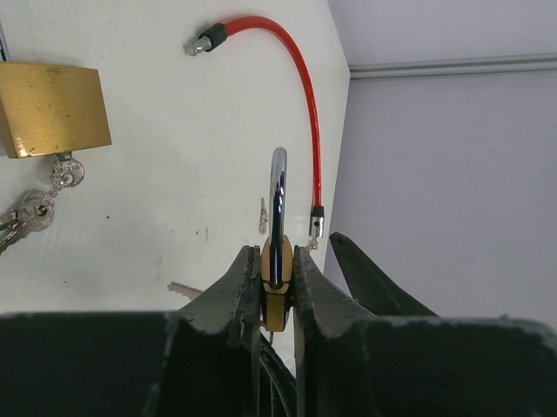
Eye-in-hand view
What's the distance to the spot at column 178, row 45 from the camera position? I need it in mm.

278 millimetres

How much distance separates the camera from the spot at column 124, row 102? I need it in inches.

9.3 inches

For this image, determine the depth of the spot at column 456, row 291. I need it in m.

0.712 metres

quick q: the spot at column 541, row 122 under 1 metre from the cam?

yes

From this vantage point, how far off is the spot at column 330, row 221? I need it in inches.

31.3 inches

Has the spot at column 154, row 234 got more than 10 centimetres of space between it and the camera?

yes

